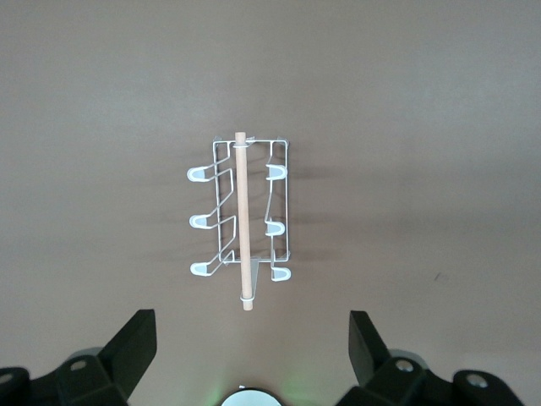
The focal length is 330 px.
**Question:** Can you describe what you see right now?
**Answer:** A white wire rack with looped hooks and a light wooden rod lies on a plain greyish surface, with my two black gripper fingers at the bottom of the view.

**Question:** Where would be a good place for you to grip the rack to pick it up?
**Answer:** By the wooden rod

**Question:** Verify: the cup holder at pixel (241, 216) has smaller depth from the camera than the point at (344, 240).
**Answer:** yep

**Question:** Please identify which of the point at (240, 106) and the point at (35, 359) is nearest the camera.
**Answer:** the point at (240, 106)

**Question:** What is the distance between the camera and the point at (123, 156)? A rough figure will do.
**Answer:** approx. 24 inches

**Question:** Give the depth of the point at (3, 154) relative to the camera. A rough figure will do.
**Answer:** approx. 24 inches

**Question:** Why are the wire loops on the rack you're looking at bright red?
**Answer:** They aren't red; the wire loops are white.

